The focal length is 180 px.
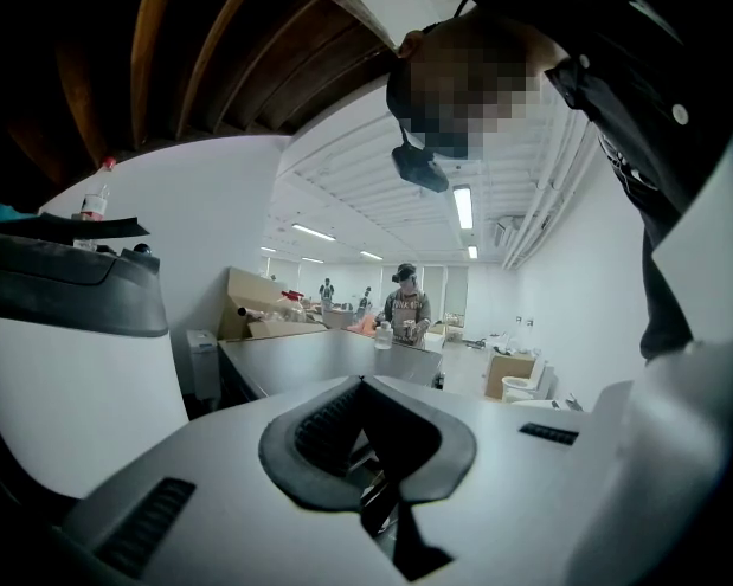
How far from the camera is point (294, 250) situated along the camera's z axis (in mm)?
4624

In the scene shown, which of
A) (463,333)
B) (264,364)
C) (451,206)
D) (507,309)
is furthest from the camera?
(463,333)

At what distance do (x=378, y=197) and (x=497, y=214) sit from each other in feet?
6.909

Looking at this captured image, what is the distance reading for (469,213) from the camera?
6.888 feet

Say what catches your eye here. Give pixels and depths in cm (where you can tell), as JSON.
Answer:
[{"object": "headset", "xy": [404, 272]}, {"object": "long table", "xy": [329, 354], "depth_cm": 53.8}, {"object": "bottle", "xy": [94, 204]}, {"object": "machine", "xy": [69, 388]}]

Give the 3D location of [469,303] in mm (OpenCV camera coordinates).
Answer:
(2873, 304, 4600)

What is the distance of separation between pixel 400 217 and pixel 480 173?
1.976 metres

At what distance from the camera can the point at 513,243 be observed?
2.873m

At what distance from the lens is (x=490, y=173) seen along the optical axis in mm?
1647

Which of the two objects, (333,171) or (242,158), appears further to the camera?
(333,171)

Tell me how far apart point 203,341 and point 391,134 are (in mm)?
2240

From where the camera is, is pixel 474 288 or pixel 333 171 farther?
pixel 474 288

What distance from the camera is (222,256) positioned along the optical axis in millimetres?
1106

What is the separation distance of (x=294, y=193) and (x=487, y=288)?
5056mm

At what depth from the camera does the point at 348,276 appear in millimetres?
5061

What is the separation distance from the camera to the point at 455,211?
254.8cm

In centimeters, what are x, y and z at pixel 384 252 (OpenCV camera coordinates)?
(49.0, -110.8, 480.6)

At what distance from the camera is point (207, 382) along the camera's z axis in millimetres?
700
